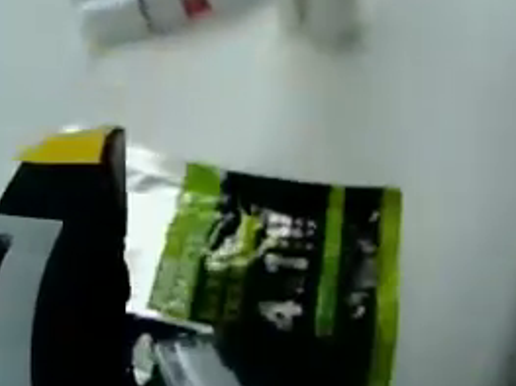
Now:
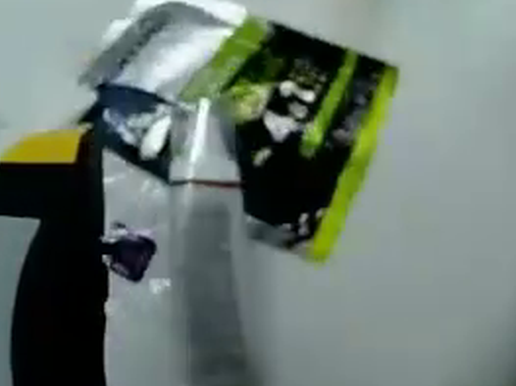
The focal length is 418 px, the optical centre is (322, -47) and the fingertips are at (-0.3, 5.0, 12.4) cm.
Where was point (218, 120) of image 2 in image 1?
[207, 332]
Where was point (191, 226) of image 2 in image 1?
out of view
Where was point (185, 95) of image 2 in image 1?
[154, 302]
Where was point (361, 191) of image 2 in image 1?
[395, 368]
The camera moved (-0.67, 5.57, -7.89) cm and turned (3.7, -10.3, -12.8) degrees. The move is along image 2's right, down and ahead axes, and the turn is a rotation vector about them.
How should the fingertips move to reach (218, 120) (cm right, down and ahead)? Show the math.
Match in image 1: (207, 332)
Lens distortion: too large to triangulate
Depth ~ 16.7 cm
Right of the camera ~ -4.5 cm
Down from the camera ~ 7.3 cm
From the fingertips = (right, down, depth) - fingertips = (-4.5, 7.3, 16.7) - (-0.3, 5.0, 12.4) = (-4.2, 2.3, 4.3) cm
If I closed now, would that point be between the fingertips? no
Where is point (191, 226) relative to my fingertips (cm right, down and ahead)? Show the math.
Match in image 1: out of view, so can't triangulate
Depth ~ 11.7 cm
Right of the camera ~ -4.5 cm
Down from the camera ~ 9.5 cm
From the fingertips = (right, down, depth) - fingertips = (-4.5, 9.5, 11.7) - (-0.3, 5.0, 12.4) = (-4.2, 4.5, -0.7) cm
If I closed now, would that point be between the fingertips? no
